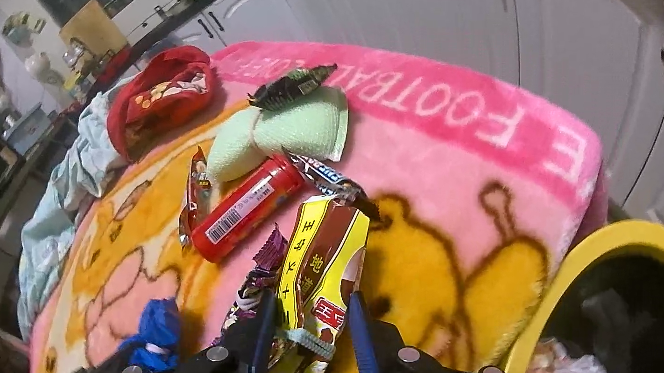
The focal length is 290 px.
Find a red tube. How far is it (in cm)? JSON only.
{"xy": [277, 178], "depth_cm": 19.3}
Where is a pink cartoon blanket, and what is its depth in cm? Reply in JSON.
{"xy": [482, 180], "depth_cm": 15.1}
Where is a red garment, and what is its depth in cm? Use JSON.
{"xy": [175, 84], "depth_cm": 32.9}
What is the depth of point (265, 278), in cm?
13.4
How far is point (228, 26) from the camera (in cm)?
112.2
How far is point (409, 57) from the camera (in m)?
0.254
